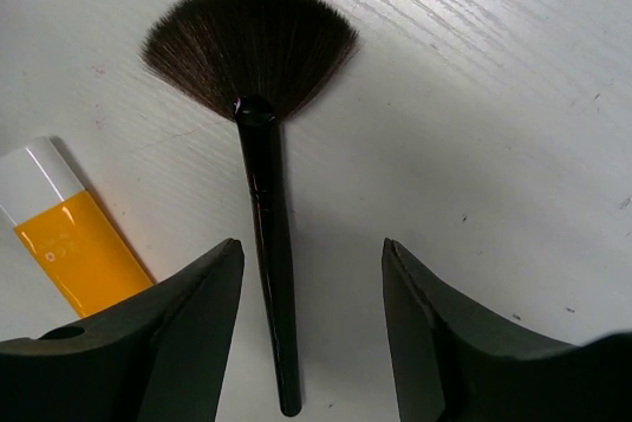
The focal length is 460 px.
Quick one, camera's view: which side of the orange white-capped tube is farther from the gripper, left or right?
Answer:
left
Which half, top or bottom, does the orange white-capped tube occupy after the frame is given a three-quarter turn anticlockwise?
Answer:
top
